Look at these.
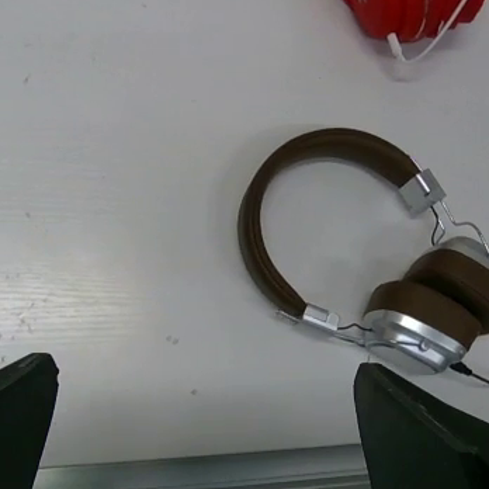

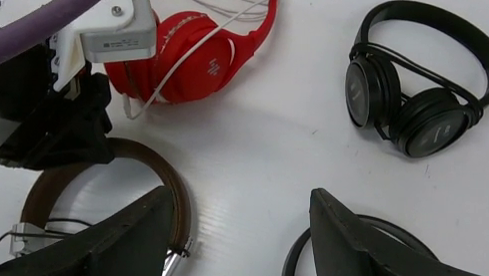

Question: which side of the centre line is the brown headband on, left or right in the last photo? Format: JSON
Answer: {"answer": "left"}

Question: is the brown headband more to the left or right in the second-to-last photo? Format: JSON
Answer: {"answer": "right"}

